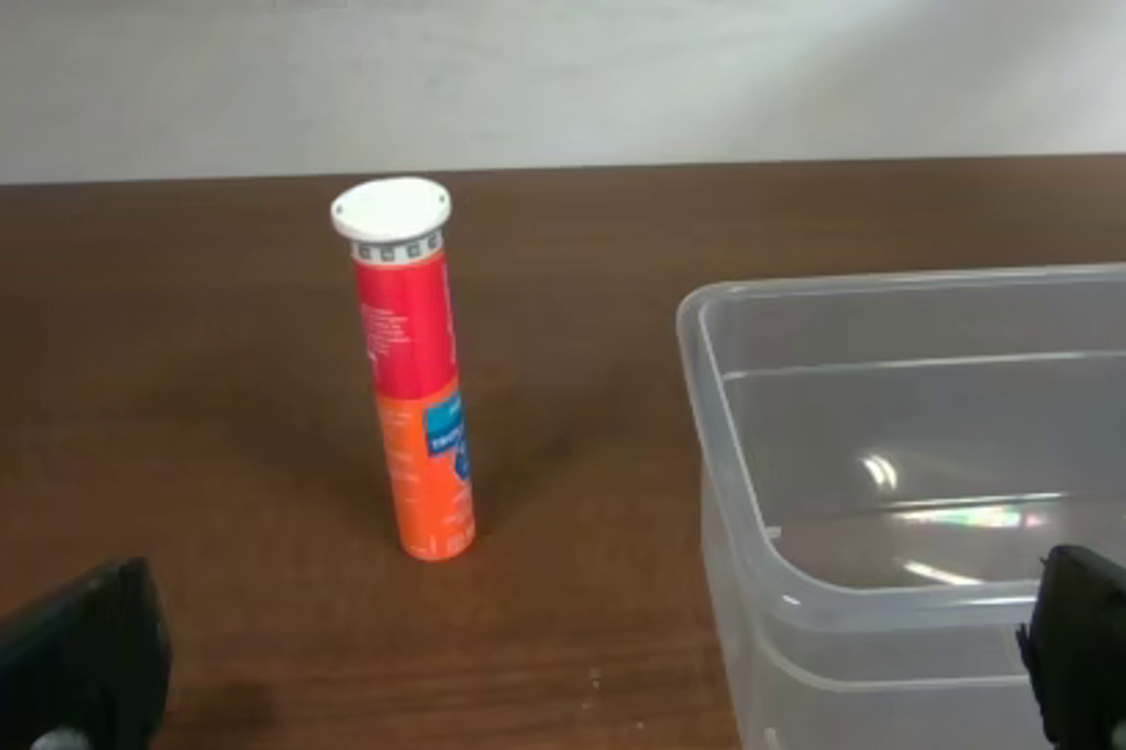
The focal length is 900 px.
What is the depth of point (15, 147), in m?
0.606
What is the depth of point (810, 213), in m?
0.567
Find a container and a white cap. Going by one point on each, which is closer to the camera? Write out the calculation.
Container: pixel (956, 420), depth: about 32.3 cm
White cap: pixel (387, 210), depth: about 26.2 cm
Comparison: 26.2 < 32.3
Answer: white cap
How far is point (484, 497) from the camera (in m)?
0.353
